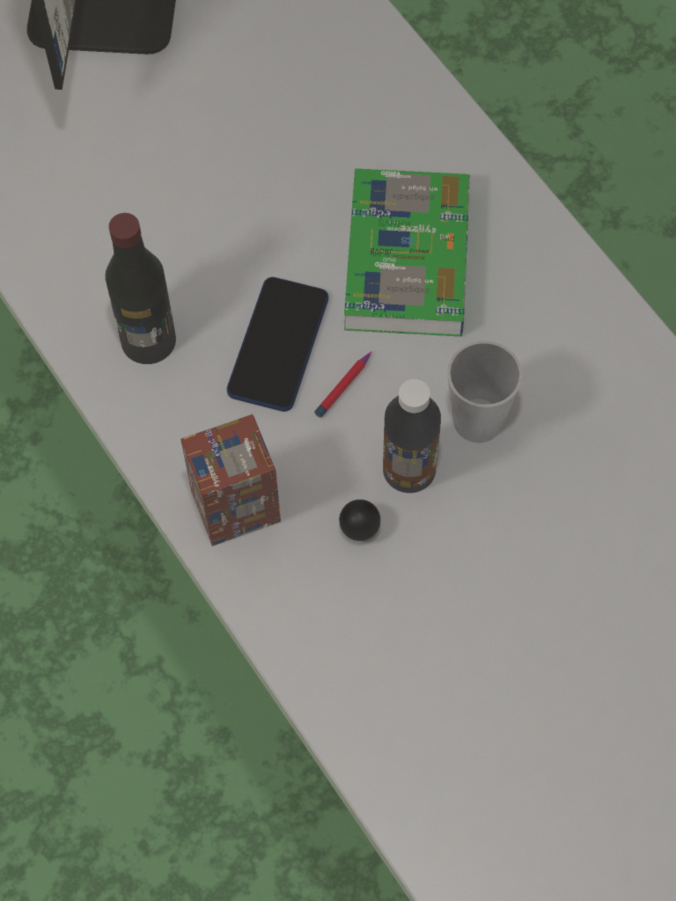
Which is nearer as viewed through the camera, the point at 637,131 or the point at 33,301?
the point at 33,301

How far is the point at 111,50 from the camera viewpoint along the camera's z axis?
2.126 meters

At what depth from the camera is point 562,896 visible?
1.713 m

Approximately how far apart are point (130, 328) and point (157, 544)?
73.5cm

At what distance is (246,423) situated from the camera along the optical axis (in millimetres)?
1781

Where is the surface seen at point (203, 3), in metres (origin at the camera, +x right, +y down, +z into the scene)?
(-0.160, -0.532, 2.161)

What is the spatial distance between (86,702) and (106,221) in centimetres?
75.0

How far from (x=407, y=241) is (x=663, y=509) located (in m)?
0.402

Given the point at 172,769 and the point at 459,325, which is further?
the point at 172,769

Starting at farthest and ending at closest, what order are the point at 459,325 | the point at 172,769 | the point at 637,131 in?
1. the point at 637,131
2. the point at 172,769
3. the point at 459,325

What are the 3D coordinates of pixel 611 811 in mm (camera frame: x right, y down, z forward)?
(263, 347, 1747)

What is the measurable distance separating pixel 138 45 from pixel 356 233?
373mm

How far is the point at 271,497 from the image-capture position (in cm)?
181.3

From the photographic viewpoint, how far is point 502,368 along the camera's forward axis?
186.7 centimetres

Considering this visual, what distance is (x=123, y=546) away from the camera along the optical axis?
8.440ft

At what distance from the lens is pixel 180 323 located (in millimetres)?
1977

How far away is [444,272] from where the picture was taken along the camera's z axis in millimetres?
1963
